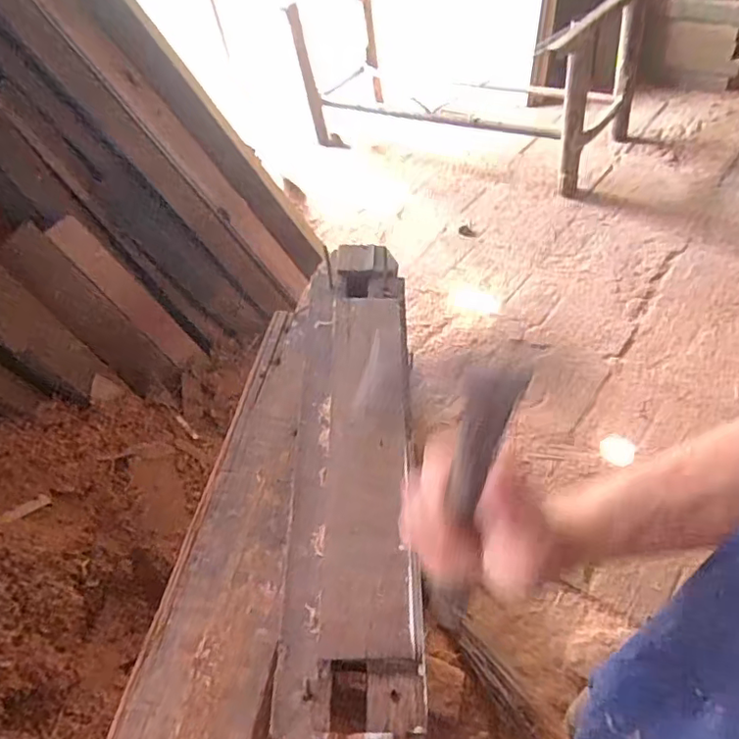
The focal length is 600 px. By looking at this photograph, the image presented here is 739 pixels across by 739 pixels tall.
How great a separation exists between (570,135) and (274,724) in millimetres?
2026

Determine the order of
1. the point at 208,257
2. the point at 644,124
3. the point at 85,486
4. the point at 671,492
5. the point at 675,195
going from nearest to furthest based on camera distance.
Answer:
the point at 671,492, the point at 85,486, the point at 208,257, the point at 675,195, the point at 644,124

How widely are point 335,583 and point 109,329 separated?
1009 millimetres

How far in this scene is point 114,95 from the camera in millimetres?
1286

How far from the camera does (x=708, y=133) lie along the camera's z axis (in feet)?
7.460

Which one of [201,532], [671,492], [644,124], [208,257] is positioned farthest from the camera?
[644,124]

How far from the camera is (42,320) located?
1244 mm

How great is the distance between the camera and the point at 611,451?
4.621 ft

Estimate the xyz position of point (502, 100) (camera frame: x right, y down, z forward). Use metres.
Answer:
(0.563, -1.141, 2.531)

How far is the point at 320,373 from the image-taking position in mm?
713

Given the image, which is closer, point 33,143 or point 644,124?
point 33,143

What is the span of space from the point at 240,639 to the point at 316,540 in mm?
118

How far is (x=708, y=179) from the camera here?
211.0 centimetres

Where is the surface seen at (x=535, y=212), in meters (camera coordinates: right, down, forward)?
(0.560, -0.531, 2.013)

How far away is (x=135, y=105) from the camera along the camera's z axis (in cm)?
128.3

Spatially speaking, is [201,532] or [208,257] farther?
[208,257]

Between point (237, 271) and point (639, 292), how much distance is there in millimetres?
1149

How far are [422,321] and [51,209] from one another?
0.992 meters

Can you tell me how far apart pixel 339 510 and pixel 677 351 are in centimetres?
130.8

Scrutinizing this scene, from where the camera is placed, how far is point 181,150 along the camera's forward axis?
137.6cm

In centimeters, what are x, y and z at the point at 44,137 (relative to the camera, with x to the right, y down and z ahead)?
(-68.8, -49.1, 126.4)

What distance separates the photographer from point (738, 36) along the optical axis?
226.4cm

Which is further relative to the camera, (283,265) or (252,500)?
(283,265)
